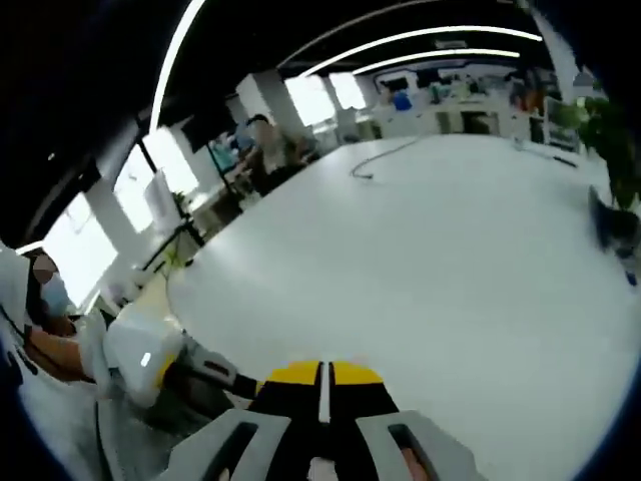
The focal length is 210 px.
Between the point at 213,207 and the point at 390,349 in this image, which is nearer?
the point at 390,349

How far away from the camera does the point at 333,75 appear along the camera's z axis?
3664 millimetres

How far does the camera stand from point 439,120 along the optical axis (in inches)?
72.61

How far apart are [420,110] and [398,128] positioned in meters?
0.381

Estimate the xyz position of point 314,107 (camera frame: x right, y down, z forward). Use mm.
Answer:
(-161, -3235, 3814)

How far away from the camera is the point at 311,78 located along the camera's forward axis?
348.4 centimetres

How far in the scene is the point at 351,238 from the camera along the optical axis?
397 millimetres

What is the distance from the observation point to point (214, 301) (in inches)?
15.94

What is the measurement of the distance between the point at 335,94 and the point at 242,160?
3.599 m

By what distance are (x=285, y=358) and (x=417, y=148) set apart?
84.4 centimetres

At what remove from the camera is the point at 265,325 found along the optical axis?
11.96 inches

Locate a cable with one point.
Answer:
(380,154)

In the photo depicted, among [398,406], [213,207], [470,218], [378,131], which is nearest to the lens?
[398,406]

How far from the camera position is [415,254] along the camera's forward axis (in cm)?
30.4

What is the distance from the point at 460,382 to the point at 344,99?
5.570 meters

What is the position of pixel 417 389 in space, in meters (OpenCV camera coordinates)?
(0.092, 0.130, 0.162)

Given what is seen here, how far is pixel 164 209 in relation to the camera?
650 millimetres

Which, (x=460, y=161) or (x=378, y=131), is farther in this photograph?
(x=378, y=131)
